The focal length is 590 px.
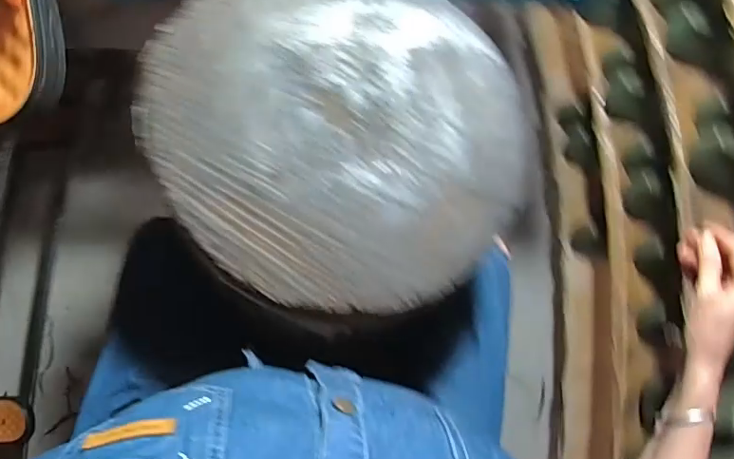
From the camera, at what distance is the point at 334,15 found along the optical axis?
542mm

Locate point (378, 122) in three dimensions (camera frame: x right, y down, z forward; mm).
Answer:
(12, -94, 519)

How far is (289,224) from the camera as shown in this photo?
485 millimetres

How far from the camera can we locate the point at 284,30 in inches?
20.97

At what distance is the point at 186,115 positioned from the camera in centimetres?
49.2

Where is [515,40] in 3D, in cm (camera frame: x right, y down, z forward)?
(40.4, -45.9, 142.1)

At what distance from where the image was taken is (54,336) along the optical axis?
3.441 feet

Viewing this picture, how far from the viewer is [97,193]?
3.475 feet

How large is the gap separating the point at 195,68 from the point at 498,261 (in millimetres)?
422

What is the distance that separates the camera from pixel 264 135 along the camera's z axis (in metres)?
0.502

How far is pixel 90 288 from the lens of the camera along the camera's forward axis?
3.498 feet

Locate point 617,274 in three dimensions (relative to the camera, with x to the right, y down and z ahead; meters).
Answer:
(0.443, 0.082, 0.949)

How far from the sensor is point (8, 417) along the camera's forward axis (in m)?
0.880
